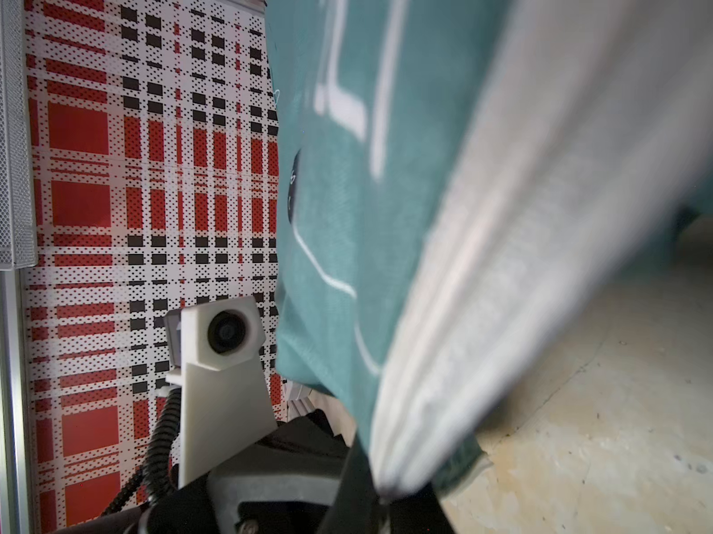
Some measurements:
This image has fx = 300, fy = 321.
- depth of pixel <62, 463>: 534 mm
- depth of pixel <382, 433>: 77 mm
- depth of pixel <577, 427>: 141 mm
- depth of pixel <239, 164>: 648 mm
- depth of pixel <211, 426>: 151 mm
